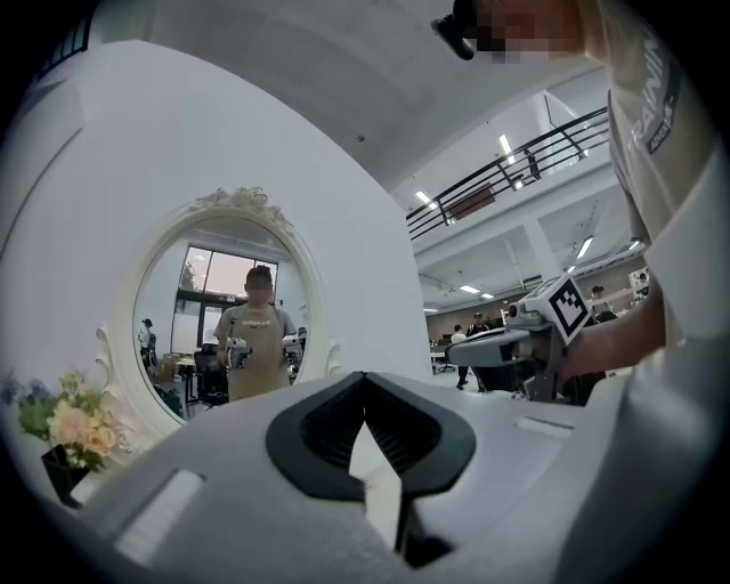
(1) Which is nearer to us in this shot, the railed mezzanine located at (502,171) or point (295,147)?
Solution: point (295,147)
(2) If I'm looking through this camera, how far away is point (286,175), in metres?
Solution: About 0.545 metres from the camera.
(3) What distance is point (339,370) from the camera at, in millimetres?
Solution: About 491 millimetres.
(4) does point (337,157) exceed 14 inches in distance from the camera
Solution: yes
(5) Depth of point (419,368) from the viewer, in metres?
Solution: It's about 0.804 metres away.
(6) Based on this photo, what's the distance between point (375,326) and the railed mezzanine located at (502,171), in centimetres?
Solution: About 318.0 centimetres, straight-line.
